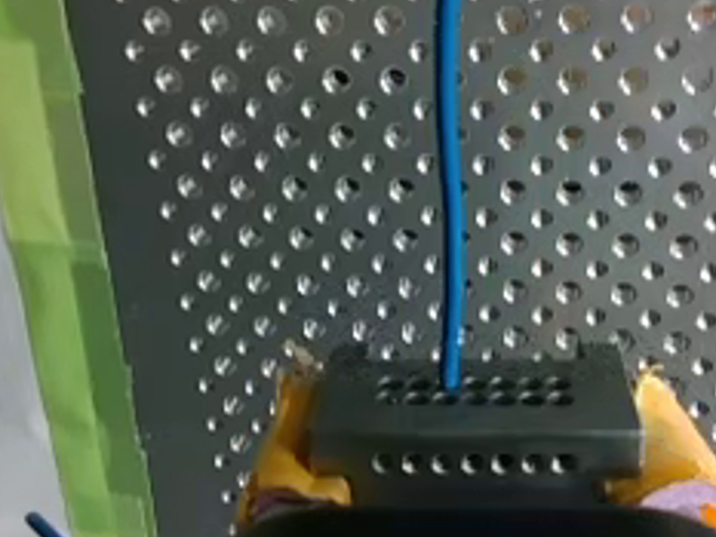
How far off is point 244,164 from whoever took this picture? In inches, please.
About 13.5 in.
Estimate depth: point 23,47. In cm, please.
It's about 34.3 cm away.
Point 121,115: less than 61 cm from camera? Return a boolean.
True
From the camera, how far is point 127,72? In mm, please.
Somewhere near 337 mm.
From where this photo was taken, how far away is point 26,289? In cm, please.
Looks like 39.3 cm.
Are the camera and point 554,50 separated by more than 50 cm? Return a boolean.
False
